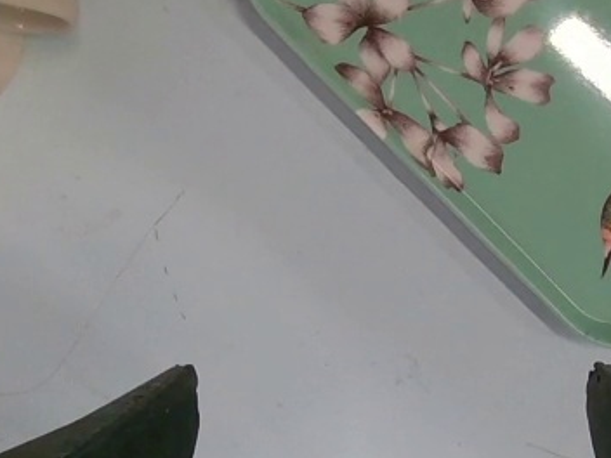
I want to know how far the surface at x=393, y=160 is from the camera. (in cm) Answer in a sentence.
From the lens, the surface at x=393, y=160 is about 36.3 centimetres away.

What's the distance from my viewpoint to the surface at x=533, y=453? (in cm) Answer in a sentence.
The camera's distance to the surface at x=533, y=453 comes out to 36.5 centimetres.

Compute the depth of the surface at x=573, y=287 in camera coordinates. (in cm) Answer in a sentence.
The surface at x=573, y=287 appears at a camera distance of 35.3 centimetres.

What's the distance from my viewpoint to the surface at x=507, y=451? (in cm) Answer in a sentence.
From the lens, the surface at x=507, y=451 is about 36.7 centimetres away.

